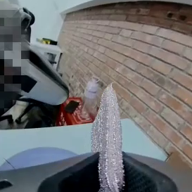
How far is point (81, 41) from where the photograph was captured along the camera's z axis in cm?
121.0

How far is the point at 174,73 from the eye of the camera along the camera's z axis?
410 millimetres

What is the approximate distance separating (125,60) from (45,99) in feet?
2.062

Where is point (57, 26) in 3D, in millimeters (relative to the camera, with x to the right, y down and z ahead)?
(-863, -1484, 2042)

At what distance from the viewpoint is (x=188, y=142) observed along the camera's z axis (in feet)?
1.087

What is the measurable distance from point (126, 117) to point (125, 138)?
0.207m

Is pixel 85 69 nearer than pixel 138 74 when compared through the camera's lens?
No

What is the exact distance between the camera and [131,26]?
629mm

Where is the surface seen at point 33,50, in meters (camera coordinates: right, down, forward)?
(-0.102, -0.073, 0.156)

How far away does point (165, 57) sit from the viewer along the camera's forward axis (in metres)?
0.448

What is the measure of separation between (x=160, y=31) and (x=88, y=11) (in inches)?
43.31

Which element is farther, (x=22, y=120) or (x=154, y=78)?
(x=22, y=120)

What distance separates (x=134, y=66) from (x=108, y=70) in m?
0.228

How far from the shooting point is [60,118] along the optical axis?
3.166ft

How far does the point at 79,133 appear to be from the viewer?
0.375 metres

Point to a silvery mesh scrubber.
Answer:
(108, 137)

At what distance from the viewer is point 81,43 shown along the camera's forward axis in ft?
3.897
